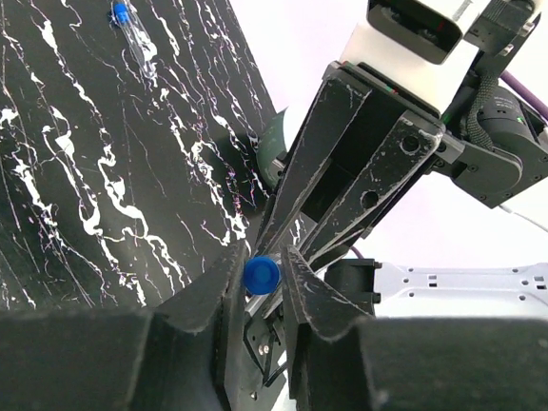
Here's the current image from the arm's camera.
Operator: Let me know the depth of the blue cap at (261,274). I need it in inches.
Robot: Depth: 5.0 inches.
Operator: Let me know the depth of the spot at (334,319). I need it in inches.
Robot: Depth: 3.0 inches.
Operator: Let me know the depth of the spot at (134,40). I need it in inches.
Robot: Depth: 17.0 inches.
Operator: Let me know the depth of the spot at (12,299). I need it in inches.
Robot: Depth: 10.5 inches.
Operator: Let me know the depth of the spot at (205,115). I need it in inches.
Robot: Depth: 20.1 inches.
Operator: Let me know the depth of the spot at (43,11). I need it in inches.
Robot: Depth: 13.6 inches.
